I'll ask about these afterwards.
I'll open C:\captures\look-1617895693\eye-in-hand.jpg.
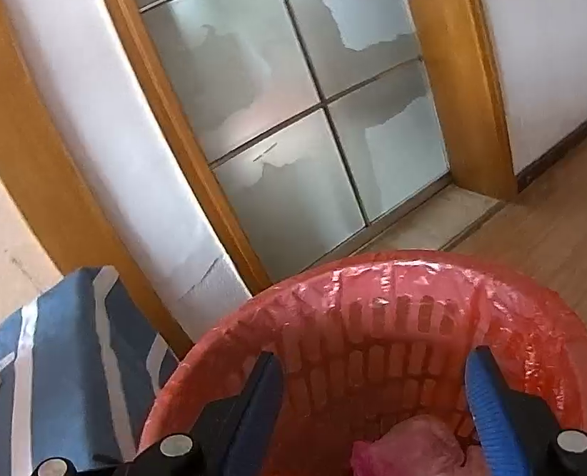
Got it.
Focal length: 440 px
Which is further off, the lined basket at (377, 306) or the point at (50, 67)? point at (50, 67)
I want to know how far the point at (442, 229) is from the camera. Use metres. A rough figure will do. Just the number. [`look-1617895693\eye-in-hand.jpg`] 1.5
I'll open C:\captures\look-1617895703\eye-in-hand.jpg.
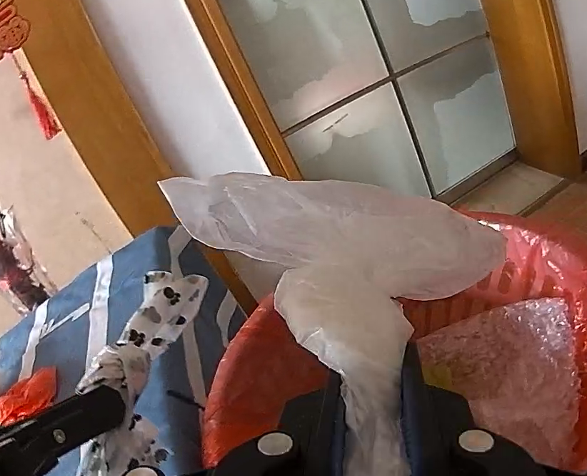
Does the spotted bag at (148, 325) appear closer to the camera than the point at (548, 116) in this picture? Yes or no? yes
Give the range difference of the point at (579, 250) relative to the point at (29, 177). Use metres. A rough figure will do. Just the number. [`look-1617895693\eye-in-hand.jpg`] 0.4
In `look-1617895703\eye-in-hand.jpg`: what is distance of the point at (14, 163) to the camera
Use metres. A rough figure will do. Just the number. 0.8
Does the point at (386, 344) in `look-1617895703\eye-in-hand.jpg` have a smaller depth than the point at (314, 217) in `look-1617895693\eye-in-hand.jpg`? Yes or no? yes
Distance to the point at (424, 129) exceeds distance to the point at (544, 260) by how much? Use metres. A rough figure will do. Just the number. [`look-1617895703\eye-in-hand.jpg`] 1.2
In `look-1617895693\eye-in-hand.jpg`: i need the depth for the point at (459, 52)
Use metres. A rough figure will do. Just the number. 1.3
